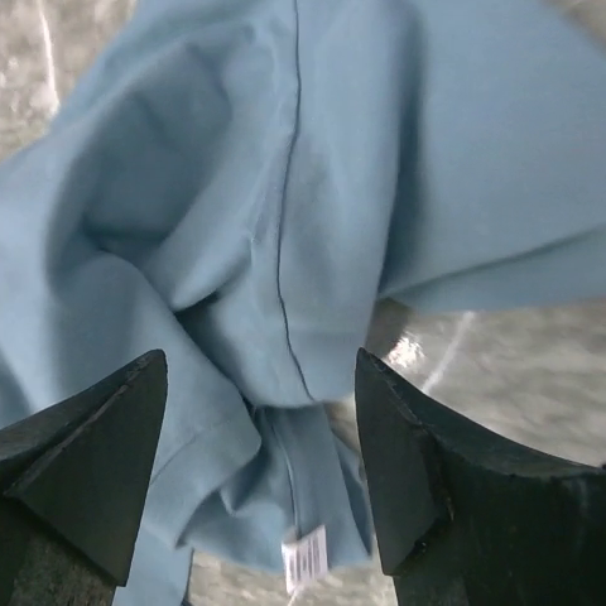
Q: What is the fingertip distance to the white label at <304, 556>?
(A) 10.6 cm
(B) 21.1 cm
(C) 84.4 cm
(D) 42.2 cm
A: (A) 10.6 cm
